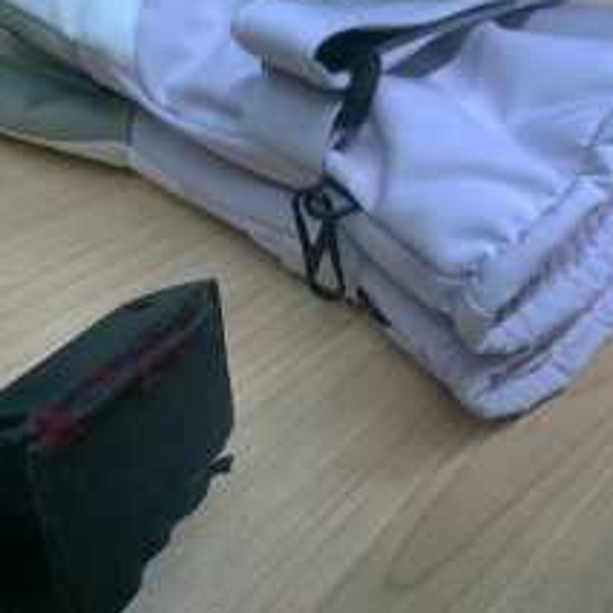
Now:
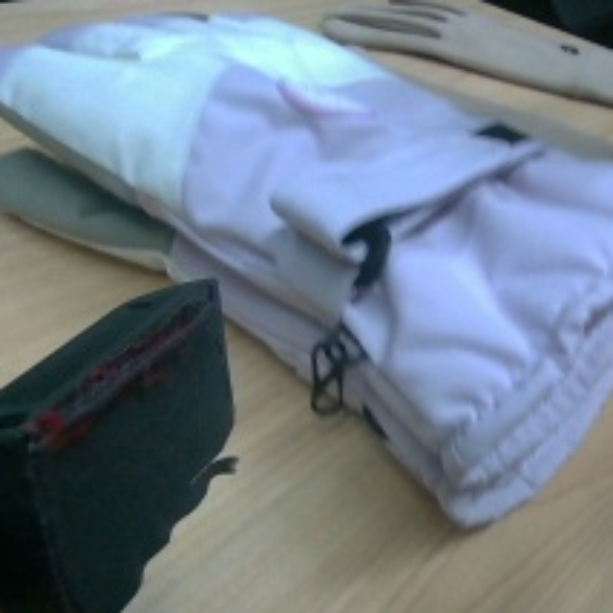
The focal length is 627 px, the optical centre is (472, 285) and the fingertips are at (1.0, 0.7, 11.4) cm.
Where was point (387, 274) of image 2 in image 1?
[376, 107]
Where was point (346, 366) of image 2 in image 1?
[339, 232]
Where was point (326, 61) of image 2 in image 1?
out of view
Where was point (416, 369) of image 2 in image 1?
[417, 204]
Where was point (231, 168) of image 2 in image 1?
[194, 18]
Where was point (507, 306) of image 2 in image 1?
[529, 138]
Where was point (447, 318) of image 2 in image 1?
[453, 143]
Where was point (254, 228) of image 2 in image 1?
[219, 83]
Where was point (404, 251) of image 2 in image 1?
[398, 84]
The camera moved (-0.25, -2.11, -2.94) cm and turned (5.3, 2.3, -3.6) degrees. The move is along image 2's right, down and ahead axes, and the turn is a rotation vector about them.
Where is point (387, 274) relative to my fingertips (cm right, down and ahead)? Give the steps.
Same point in image 1: (376, 107)
Lens distortion: small
Without the rotation = (376, 107) rotated by (-5.3, -2.3, 3.6) degrees = (362, 161)
Shift in y = 161 - 274 = -113 px
Pixels from centre = 161 - 285 = -124 px
Depth = (focal length × move down - pixels from centre × move ahead) / shift = (627 × (-2.11) - (-124) × (-2.94)) / (-113) = (-1322.97 - 364.56) / (-113) = -1687.53 / (-113) = 14.9 cm
Right of the camera = (x - centre x) × depth / focal length = (387 - 472) × 14.9 / 627 = -2.0 cm
Down from the camera = (y - centre y) × depth / focal length = (274 - 285) × 14.9 / 627 = -0.3 cm
From the fingertips = (right, down, depth) - fingertips = (-2.0, -0.3, 14.9) - (1.0, 0.7, 11.4) = (-3.0, -1.0, 3.5) cm
Between the fingers? no
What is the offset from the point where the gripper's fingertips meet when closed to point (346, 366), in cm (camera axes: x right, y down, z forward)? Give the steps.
Same point in image 1: (339, 232)
Lens distortion: small
Without the rotation = (339, 232) rotated by (-5.3, -2.3, 3.6) degrees = (315, 281)
Shift in y = 281 - 366 = -85 px
Pixels from centre = 281 - 285 = -4 px
Depth = (focal length × move down - pixels from centre × move ahead) / shift = (627 × (-2.11) - (-4) × (-2.94)) / (-85) = (-1322.97 - 11.76) / (-85) = -1334.73 / (-85) = 15.7 cm
Right of the camera = (x - centre x) × depth / focal length = (346 - 472) × 15.7 / 627 = -3.2 cm
Down from the camera = (y - centre y) × depth / focal length = (366 - 285) × 15.7 / 627 = 2.0 cm
From the fingertips = (right, down, depth) - fingertips = (-3.2, 2.0, 15.7) - (1.0, 0.7, 11.4) = (-4.2, 1.3, 4.3) cm
Between the fingers? no
